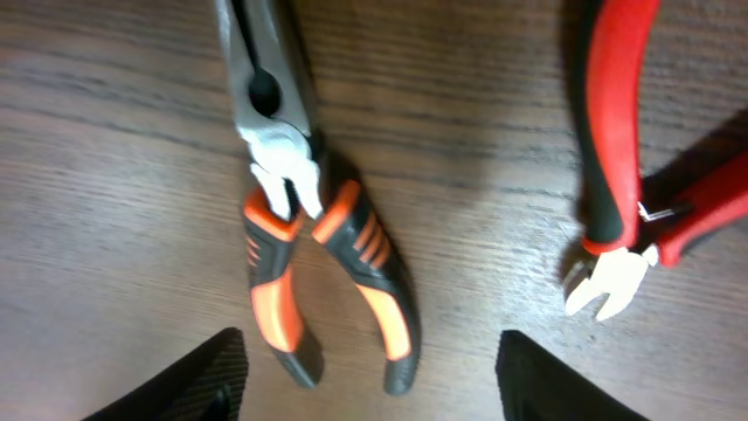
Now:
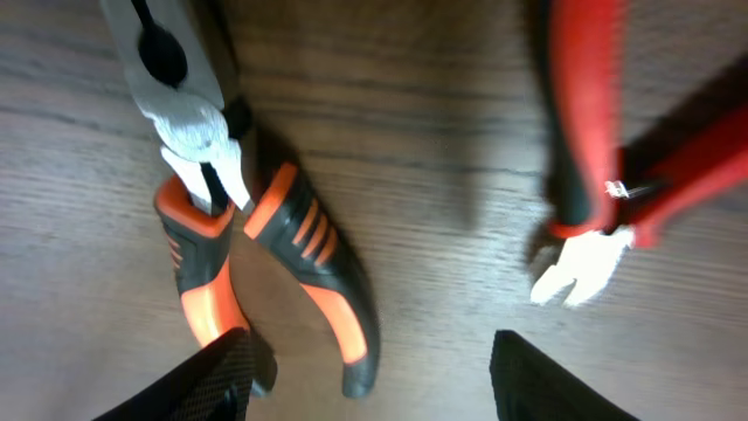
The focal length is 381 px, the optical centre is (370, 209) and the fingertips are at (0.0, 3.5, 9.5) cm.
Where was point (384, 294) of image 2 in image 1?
[427, 300]
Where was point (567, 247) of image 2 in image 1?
[599, 263]
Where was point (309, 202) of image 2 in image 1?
[367, 214]
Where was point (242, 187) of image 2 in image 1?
[316, 199]
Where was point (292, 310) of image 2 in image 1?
[344, 310]
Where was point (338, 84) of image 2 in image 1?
[399, 116]
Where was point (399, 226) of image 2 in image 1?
[444, 238]
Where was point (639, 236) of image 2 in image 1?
[666, 256]
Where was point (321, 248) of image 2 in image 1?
[376, 254]
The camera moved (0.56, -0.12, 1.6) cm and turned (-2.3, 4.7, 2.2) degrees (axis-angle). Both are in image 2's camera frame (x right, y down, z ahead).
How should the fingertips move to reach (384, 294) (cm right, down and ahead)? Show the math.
In image 1: (427, 300)
Lens distortion: small
With the camera's turn undone = (427, 300) rotated by (2.3, -4.7, -2.2) degrees = (398, 282)
Disparity in x = 398 - 384 = 14 px
Pixels from centre = 398 - 370 = 28 px
Depth = (focal length × move right - pixels from centre × move ahead) / disparity = (381 × 0.56 - 28 × 1.6) / 14 = (213.36 - 44.8) / 14 = 168.56 / 14 = 12.0 cm
Right of the camera = (x - centre x) × depth / focal length = (384 - 370) × 12.0 / 381 = 0.4 cm
Down from the camera = (y - centre y) × depth / focal length = (294 - 209) × 12.0 / 381 = 2.7 cm
From the fingertips = (right, down, depth) - fingertips = (0.4, 2.7, 12.0) - (0.0, 3.5, 9.5) = (0.4, -0.8, 2.5) cm
Is that point where the fingertips would close? no
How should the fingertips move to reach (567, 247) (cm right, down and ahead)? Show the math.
In image 1: (599, 263)
Lens distortion: small, but the point shifts too little to triangulate reliably
Depth ≈ 9.5 cm
Right of the camera = (x - centre x) × depth / focal length = (567 - 370) × 9.5 / 381 = 4.9 cm
Down from the camera = (y - centre y) × depth / focal length = (247 - 209) × 9.5 / 381 = 0.9 cm
From the fingertips = (right, down, depth) - fingertips = (4.9, 0.9, 9.5) - (0.0, 3.5, 9.5) = (4.9, -2.6, 0.0) cm
Is that point where the fingertips would close? no
